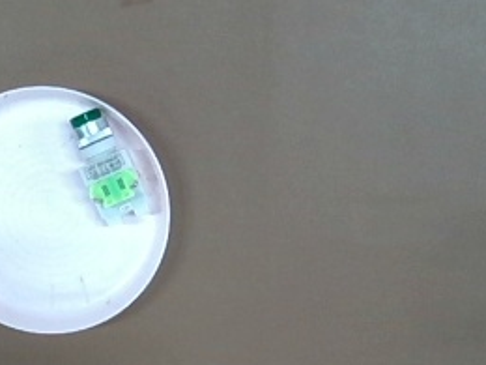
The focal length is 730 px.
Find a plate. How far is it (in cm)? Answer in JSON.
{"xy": [8, 246], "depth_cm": 55.8}
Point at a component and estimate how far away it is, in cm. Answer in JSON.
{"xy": [105, 165], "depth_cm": 52.4}
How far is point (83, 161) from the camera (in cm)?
54.0
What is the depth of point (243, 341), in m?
0.56
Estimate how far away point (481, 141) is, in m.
0.52
